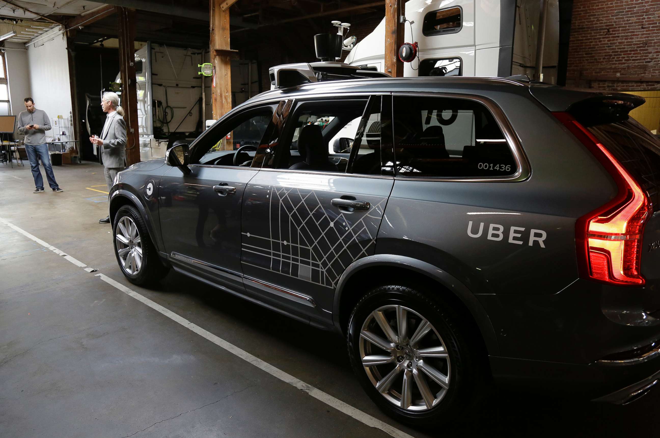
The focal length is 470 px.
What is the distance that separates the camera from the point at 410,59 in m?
6.46

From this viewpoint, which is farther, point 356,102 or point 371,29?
point 371,29

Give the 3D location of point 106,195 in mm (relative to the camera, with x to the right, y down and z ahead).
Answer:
(-4736, -493, 9867)

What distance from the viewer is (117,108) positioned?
6.95m

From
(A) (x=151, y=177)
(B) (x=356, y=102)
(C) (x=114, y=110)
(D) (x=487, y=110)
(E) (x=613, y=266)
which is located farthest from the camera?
(C) (x=114, y=110)

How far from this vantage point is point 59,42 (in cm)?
1770

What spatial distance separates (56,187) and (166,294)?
7667 mm

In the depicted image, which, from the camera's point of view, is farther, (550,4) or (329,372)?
(550,4)

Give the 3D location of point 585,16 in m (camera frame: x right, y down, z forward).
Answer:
(6.07, -4.82, 11.10)

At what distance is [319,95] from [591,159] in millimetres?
1556

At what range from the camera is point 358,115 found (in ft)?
8.83

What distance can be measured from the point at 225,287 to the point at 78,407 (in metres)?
1.14

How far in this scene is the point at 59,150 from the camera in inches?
681

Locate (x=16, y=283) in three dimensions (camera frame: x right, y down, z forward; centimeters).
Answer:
(-300, 61, 447)

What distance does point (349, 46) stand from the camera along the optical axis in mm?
7887

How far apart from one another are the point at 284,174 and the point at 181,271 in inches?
56.9

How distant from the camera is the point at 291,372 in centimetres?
286

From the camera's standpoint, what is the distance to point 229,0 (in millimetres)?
8289

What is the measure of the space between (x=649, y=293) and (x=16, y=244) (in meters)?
6.61

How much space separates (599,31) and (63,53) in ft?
58.1

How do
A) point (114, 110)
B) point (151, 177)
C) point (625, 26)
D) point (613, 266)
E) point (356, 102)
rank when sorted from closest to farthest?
point (613, 266), point (356, 102), point (151, 177), point (114, 110), point (625, 26)

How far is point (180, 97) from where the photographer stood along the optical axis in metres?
13.0
